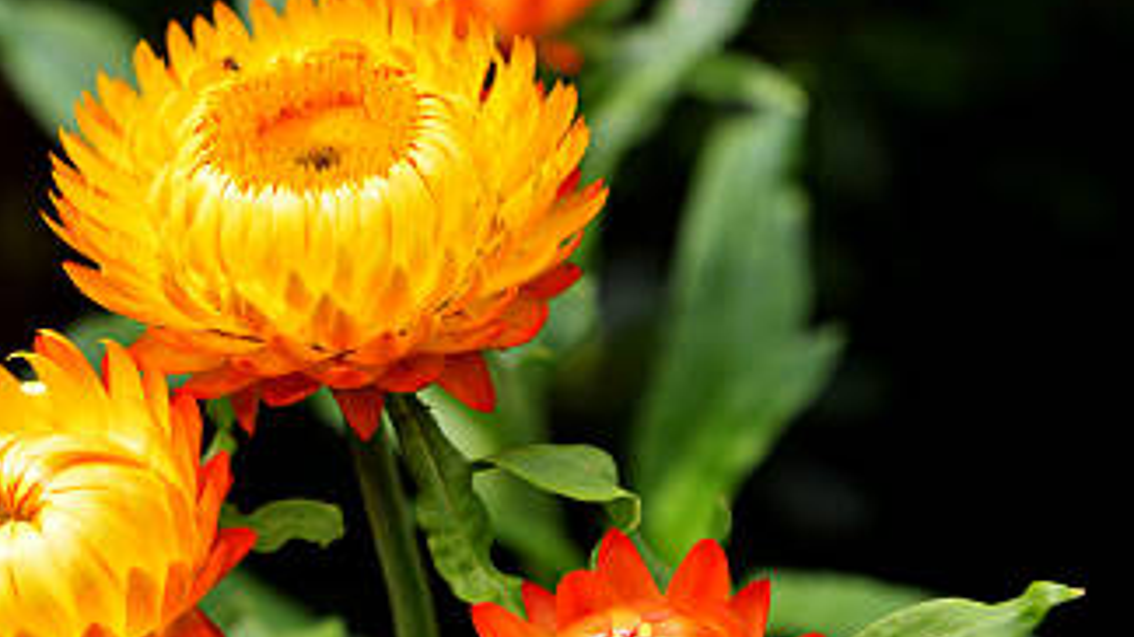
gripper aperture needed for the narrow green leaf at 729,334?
About 1.9 cm, judging by the image.
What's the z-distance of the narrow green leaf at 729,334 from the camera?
That's 37.8 cm.
